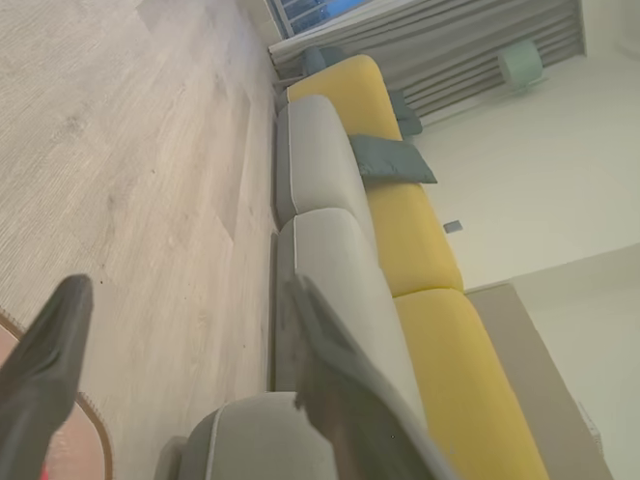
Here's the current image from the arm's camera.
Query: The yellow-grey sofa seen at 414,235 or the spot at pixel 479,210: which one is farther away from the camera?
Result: The spot at pixel 479,210.
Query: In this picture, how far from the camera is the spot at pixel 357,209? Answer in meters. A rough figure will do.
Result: 2.21 m.
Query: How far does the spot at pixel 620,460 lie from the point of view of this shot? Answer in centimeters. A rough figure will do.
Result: 231 cm.
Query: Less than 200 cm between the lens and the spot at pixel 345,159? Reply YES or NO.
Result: NO.
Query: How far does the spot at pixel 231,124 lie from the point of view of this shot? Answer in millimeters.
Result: 2062 mm.
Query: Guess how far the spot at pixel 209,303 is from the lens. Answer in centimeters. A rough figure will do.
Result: 124 cm.
